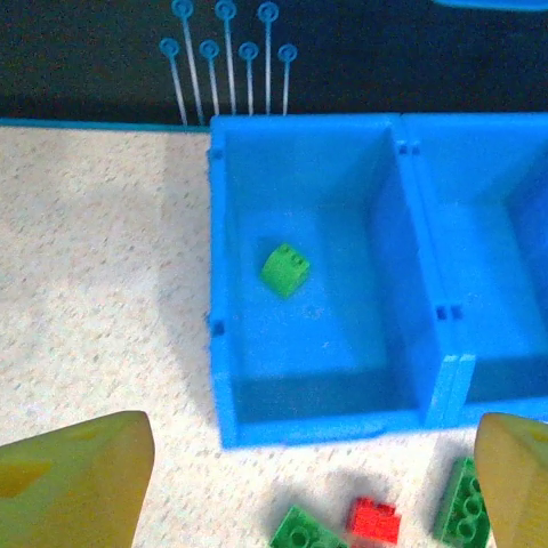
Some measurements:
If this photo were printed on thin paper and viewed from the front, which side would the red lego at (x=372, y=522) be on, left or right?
right
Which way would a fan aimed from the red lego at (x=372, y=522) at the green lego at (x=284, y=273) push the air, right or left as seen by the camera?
left
